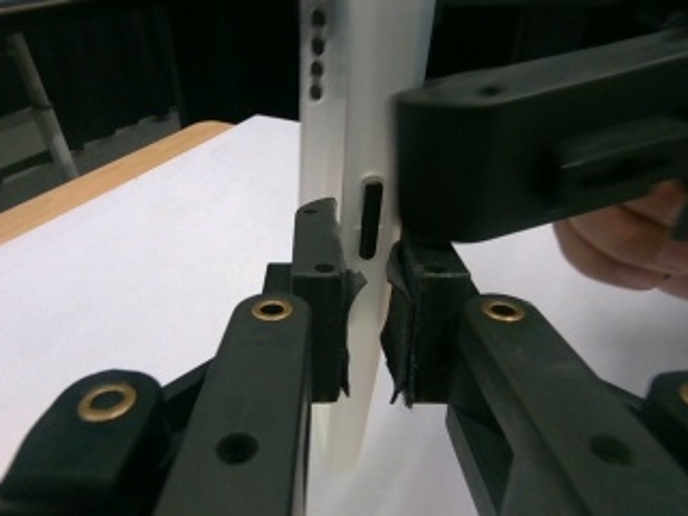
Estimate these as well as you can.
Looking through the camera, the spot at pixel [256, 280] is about 32.7 cm away.
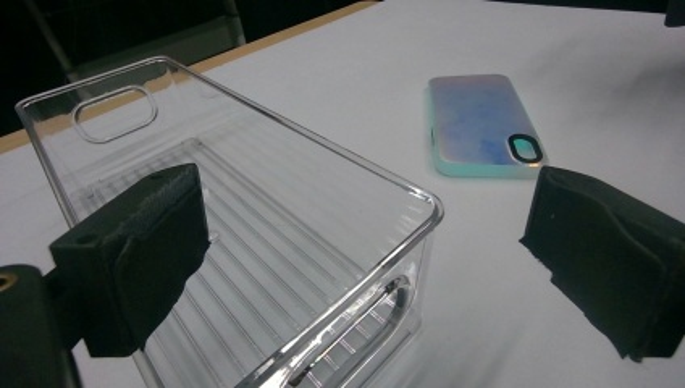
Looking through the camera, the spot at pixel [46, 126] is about 22.8 cm away.
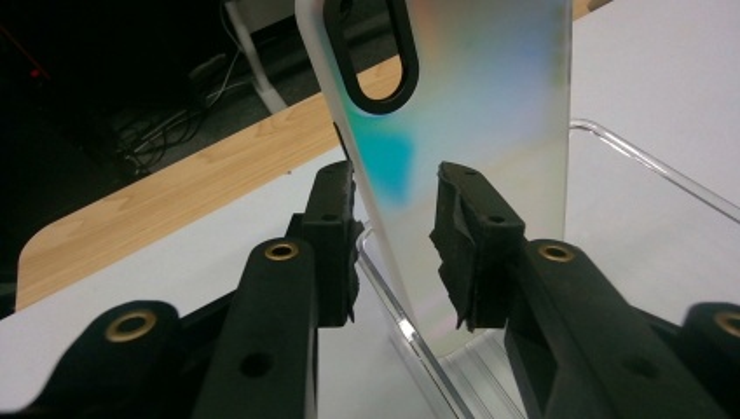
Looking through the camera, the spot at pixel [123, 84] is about 144.4 cm away.
